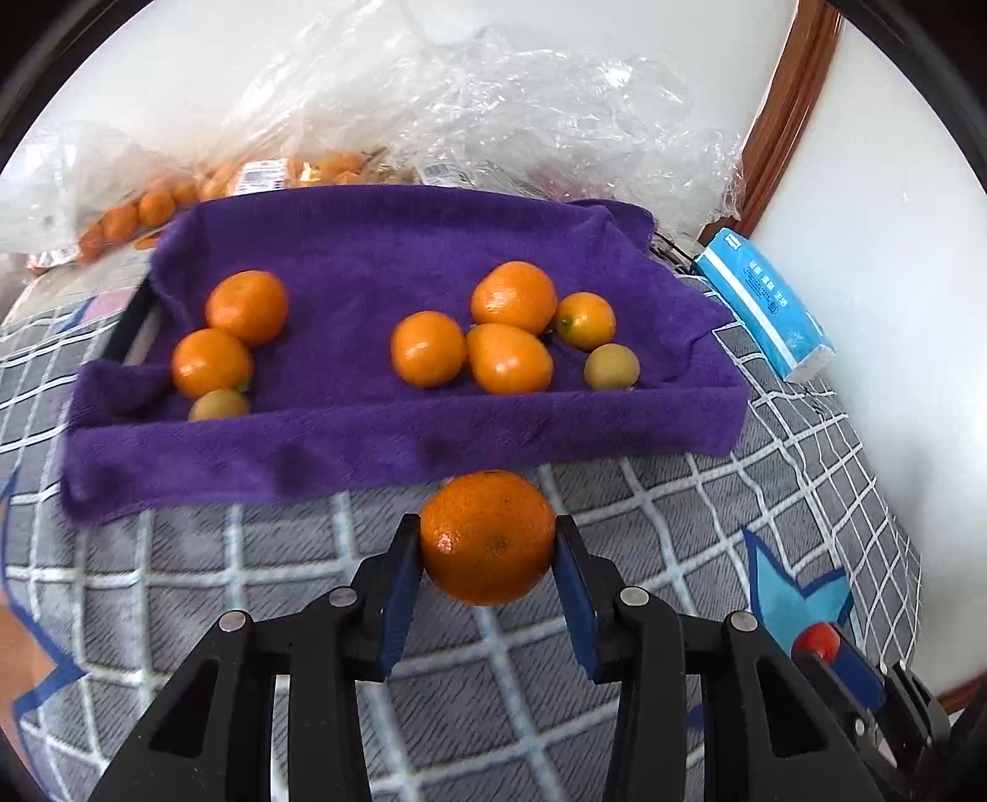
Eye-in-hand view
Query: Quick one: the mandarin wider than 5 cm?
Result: No
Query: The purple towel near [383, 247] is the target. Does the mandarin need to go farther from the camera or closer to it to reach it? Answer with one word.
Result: Farther
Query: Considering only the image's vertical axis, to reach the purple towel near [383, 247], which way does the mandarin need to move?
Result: Up
